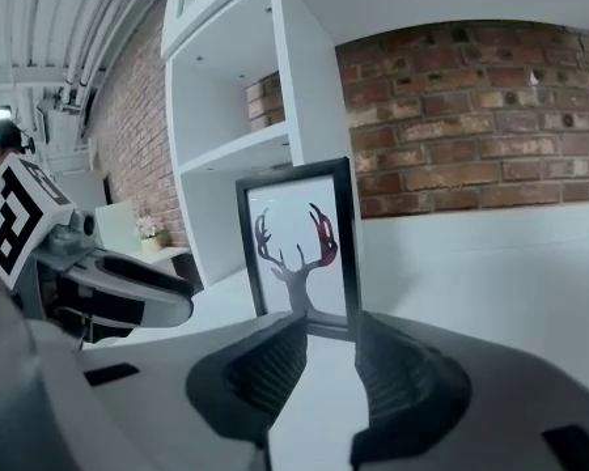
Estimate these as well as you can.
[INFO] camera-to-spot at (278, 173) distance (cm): 22
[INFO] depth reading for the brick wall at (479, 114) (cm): 27
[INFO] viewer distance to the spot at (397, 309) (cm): 24
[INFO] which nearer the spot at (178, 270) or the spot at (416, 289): spot at (416, 289)
